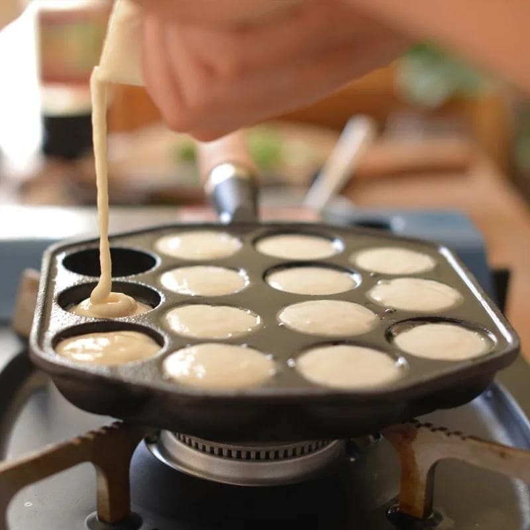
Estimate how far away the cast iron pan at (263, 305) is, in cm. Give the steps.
Opposite edges: (30, 333), (515, 333)
Real span ≈ 17.7 cm
Span in pixels = 515 − 30 = 485 px
Focal length ≈ 1370 px
Depth = focal length × real span / span in pixels = 1370 × 17.7 / 485 = 50.0 cm
